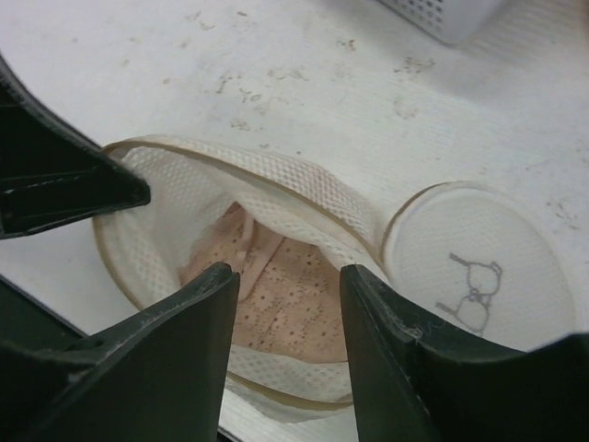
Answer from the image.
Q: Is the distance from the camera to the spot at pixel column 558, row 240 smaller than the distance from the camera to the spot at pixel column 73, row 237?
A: Yes.
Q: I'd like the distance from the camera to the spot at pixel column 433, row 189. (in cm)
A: 32.5
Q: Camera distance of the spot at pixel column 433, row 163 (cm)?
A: 33.8
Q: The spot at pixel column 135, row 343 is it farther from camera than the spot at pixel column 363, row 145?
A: No.
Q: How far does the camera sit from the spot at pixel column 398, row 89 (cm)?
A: 36.7
